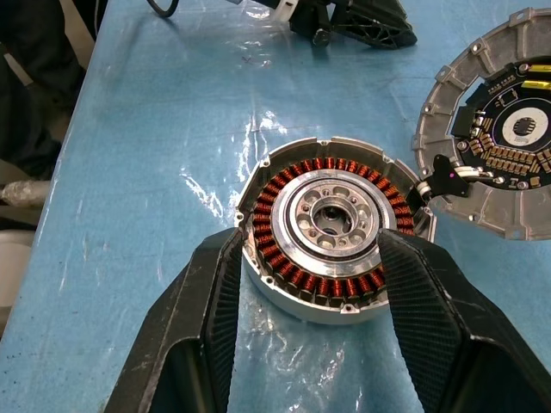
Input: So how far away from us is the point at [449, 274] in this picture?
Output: 7.2 cm.
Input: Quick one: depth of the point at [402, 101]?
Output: 25.3 cm.
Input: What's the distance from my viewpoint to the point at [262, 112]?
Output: 25.1 cm.
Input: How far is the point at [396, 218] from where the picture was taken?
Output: 16.5 cm.
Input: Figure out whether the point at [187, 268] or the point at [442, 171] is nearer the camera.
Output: The point at [187, 268].
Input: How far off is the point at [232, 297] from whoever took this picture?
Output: 8.2 cm.
